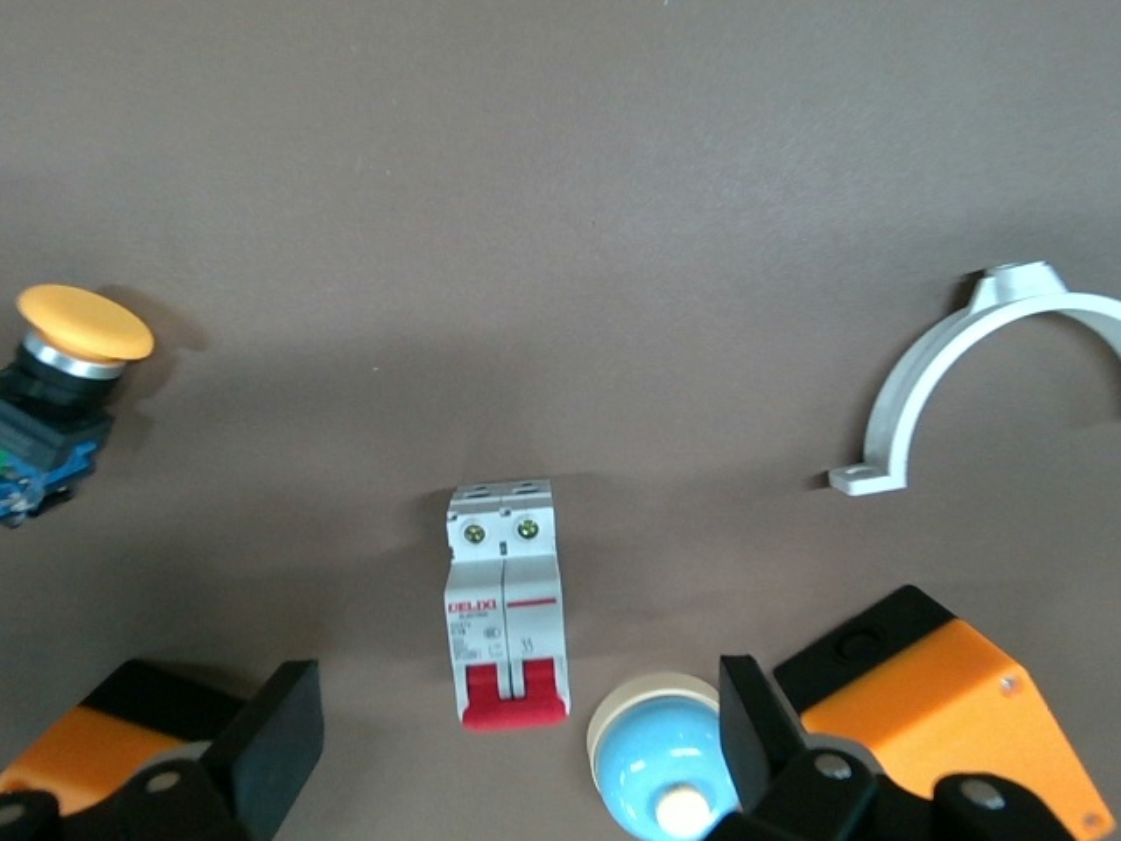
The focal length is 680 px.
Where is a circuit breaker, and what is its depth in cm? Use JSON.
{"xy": [507, 596], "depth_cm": 20.4}
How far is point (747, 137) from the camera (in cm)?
24.2
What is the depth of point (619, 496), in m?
0.266
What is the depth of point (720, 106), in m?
0.239
